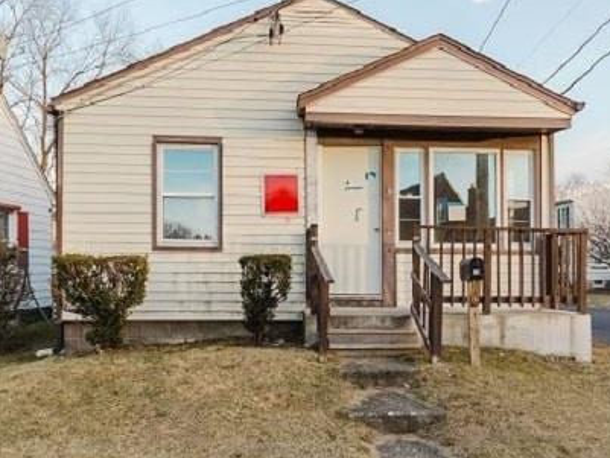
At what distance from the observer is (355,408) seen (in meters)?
5.16

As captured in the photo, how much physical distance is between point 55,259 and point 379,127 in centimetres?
447

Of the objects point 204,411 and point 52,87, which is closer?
point 204,411

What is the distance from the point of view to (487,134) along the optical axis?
843 cm

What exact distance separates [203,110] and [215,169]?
0.83 m

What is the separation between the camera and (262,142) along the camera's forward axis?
825cm

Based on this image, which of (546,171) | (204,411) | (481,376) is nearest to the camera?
(204,411)

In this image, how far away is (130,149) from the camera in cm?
796

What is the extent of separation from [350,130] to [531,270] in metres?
3.09

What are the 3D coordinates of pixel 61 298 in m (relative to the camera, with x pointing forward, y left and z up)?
(7.48, 3.14, -0.90)

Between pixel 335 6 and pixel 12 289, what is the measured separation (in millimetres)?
6393

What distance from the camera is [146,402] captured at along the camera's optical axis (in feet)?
17.2

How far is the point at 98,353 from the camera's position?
7071mm

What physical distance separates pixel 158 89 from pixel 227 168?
56.2 inches

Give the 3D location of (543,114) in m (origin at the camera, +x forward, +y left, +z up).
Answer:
(8.07, -3.12, 1.49)

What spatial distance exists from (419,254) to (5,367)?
205 inches

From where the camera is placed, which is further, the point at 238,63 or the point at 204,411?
the point at 238,63

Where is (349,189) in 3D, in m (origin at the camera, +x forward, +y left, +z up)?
(8.41, -0.61, 0.55)

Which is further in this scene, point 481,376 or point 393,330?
point 393,330

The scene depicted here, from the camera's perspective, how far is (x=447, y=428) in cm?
488

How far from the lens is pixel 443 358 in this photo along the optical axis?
6682 millimetres

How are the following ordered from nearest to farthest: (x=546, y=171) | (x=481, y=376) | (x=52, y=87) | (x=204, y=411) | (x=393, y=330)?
(x=204, y=411) < (x=481, y=376) < (x=393, y=330) < (x=546, y=171) < (x=52, y=87)

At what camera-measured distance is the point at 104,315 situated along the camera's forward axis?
278 inches
